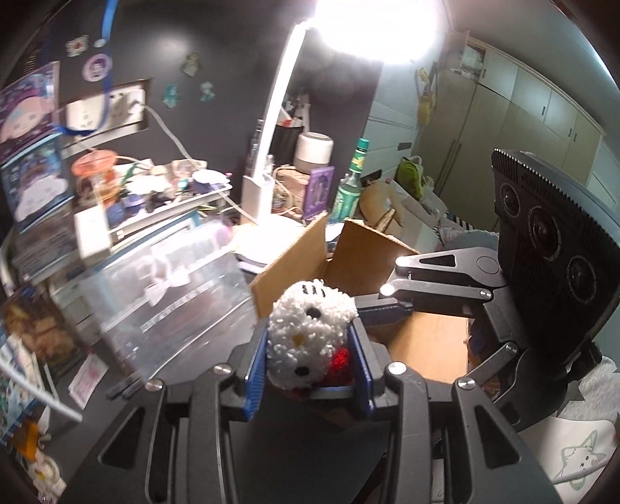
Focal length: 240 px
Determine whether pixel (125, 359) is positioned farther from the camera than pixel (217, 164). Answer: no
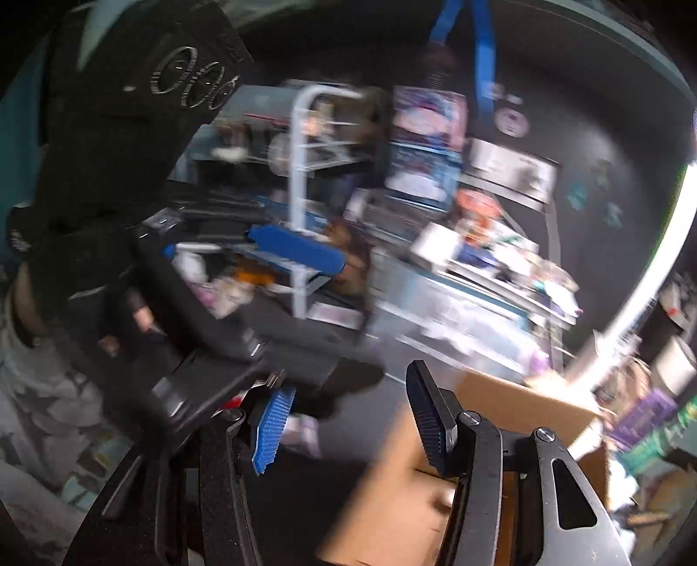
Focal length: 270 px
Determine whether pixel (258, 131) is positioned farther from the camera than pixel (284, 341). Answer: yes
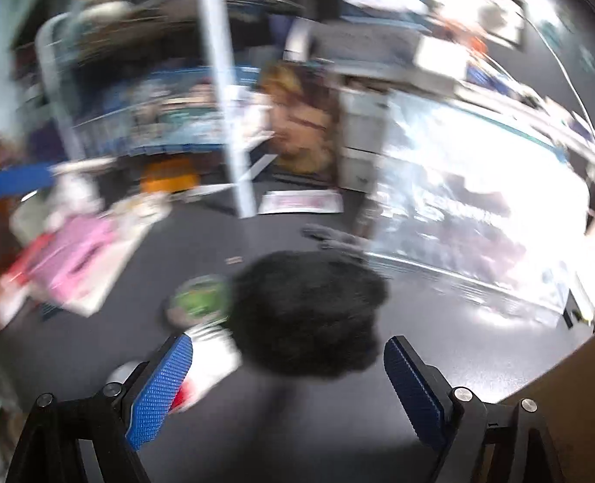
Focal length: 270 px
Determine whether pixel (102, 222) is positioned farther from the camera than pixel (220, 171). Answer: no
